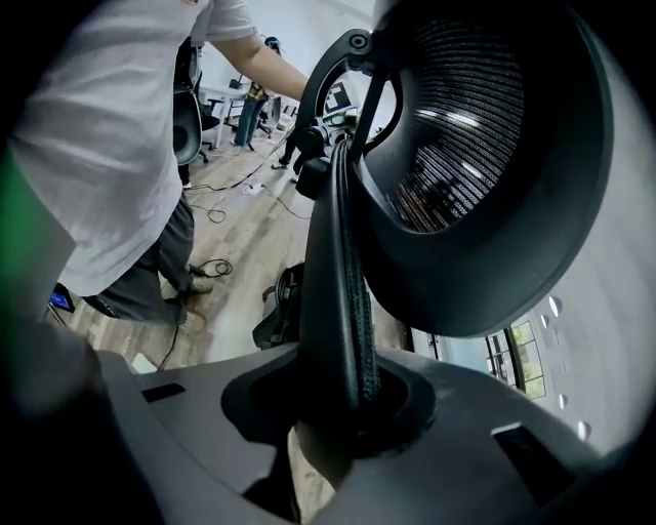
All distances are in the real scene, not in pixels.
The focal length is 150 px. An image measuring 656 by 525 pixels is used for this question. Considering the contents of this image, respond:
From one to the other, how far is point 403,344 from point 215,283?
1.98 meters

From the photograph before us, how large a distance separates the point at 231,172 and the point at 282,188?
0.72 m

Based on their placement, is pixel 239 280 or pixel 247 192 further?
pixel 247 192

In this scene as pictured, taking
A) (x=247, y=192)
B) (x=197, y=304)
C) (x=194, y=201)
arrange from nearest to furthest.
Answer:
1. (x=197, y=304)
2. (x=194, y=201)
3. (x=247, y=192)

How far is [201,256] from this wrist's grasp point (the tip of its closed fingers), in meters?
1.40

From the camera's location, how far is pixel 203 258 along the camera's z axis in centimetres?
104.5

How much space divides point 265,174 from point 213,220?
1133mm

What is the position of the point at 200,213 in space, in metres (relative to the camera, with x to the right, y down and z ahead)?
(-1.247, -0.468, 1.193)

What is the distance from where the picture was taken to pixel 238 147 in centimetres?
197.4

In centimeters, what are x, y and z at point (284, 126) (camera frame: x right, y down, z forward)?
(-117.6, -348.3, 312.5)

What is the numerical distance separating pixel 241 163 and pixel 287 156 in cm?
69.0

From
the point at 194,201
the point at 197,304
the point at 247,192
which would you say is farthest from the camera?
the point at 247,192

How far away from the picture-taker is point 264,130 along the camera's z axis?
2582 mm

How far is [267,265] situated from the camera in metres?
1.33

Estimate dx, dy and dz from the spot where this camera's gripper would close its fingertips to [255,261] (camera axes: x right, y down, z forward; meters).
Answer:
(-0.650, -0.057, 1.178)

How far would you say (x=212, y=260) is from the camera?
3.548 feet

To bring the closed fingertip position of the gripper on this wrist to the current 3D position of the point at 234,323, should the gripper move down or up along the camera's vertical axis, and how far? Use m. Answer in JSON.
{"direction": "down", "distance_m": 0.385}

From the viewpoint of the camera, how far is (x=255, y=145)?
2.25 m

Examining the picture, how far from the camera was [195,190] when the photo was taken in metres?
1.26

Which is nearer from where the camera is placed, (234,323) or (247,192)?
(234,323)

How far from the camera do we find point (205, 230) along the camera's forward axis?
1.16 meters

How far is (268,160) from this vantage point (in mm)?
2164

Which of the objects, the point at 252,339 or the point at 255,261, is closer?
the point at 252,339

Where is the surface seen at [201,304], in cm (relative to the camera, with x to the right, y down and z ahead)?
(-91.9, 29.6, 89.6)

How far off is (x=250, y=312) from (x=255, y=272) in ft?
1.13

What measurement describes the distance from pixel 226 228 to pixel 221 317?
2.687ft
